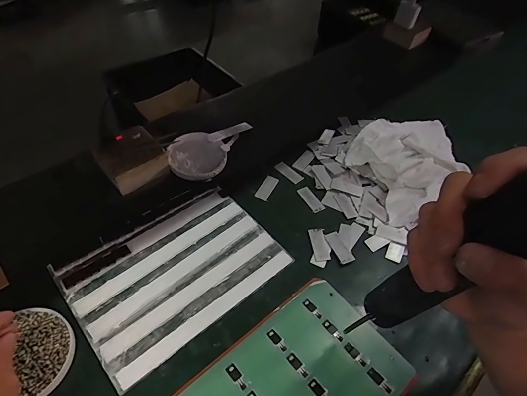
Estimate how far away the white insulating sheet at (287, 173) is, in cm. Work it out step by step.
Opposite edges: (277, 164), (300, 181)
Real span ≈ 4.8 cm
Span in the image = √((300 - 277)² + (181 - 164)²) = 29 px
Focal length ≈ 330 px
Distance from the camera = focal length × real span / span in the image = 330 × 4.8 / 29 = 54.6 cm
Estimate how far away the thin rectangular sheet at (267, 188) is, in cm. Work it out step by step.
Opposite edges: (273, 176), (259, 199)
Real span ≈ 4.2 cm
Span in the image = √((273 - 259)² + (199 - 176)²) = 27 px
Distance from the camera = focal length × real span / span in the image = 330 × 4.2 / 27 = 51.3 cm
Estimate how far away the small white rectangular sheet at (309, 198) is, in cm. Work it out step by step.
Opposite edges: (301, 187), (320, 211)
Real span ≈ 4.7 cm
Span in the image = √((320 - 301)² + (211 - 187)²) = 31 px
Distance from the camera = focal length × real span / span in the image = 330 × 4.7 / 31 = 50.0 cm
